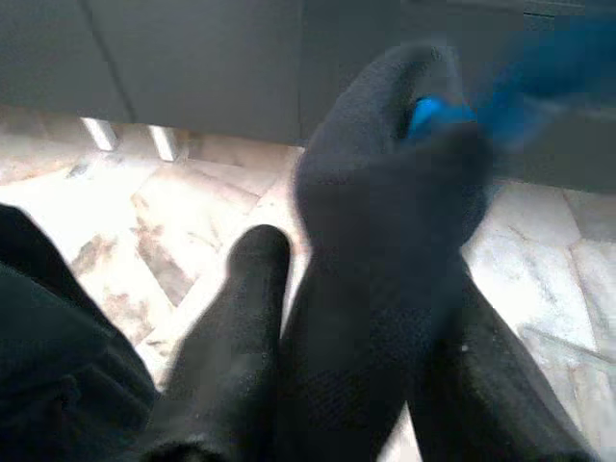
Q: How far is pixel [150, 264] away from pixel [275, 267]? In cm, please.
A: About 88.2 cm.
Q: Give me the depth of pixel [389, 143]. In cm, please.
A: About 8.0 cm.
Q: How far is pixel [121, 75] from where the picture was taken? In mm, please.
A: About 752 mm.
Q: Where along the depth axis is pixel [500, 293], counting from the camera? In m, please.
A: About 0.861 m.
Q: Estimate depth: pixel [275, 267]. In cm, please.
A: About 8.1 cm.
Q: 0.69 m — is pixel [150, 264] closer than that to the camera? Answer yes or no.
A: No.
